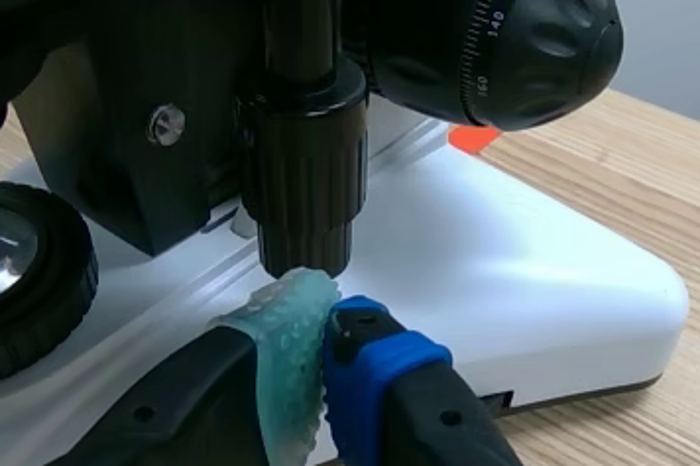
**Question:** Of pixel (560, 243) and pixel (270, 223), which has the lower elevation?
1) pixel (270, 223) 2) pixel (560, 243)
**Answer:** 2

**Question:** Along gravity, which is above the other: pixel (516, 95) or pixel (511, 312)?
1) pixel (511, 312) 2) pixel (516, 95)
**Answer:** 2

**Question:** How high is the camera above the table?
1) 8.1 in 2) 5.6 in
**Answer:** 1

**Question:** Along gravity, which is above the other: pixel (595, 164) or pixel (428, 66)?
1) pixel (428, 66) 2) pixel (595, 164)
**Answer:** 1

